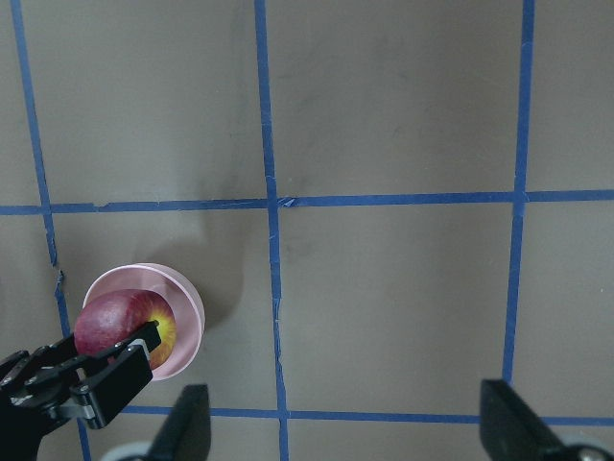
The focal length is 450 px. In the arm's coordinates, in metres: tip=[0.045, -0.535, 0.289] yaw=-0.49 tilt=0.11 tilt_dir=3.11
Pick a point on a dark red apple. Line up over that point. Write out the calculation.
Dark red apple: pixel (116, 314)
Where the gripper would land: (352, 245)
Offset right in the image: about -0.195 m
Offset up in the image: about -0.040 m
Image right, in the arm's axes = (cos(yaw), sin(yaw)) = (cos(-0.49), sin(-0.49)) = (0.882, -0.471)
Image up, in the arm's axes = (-sin(yaw), cos(yaw)) = (0.471, 0.882)
Move = offset right * image right + offset up * image up = -0.195 * (0.882, -0.471) + (-0.040) * (0.471, 0.882) = (-0.191, 0.057) m
Goal = tip + move = (0.045, -0.535) + (-0.191, 0.057) = (-0.146, -0.478) m
Distance to move = sqrt((-0.191)^2 + 0.057^2) = 0.199 m
Already lined up (within 0.02 m)? 0.199 >= 0.02, so no
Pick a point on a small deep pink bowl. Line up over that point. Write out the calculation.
Small deep pink bowl: pixel (160, 279)
Where the gripper would land: (352, 245)
Offset right in the image: about -0.192 m
Offset up in the image: about -0.030 m
Image right, in the arm's axes = (cos(yaw), sin(yaw)) = (cos(-0.49), sin(-0.49)) = (0.882, -0.471)
Image up, in the arm's axes = (-sin(yaw), cos(yaw)) = (0.471, 0.882)
Move = offset right * image right + offset up * image up = -0.192 * (0.882, -0.471) + (-0.030) * (0.471, 0.882) = (-0.183, 0.064) m
Goal = tip + move = (0.045, -0.535) + (-0.183, 0.064) = (-0.138, -0.471) m
Distance to move = sqrt((-0.183)^2 + 0.064^2) = 0.194 m
Already lined up (within 0.02 m)? 0.194 >= 0.02, so no
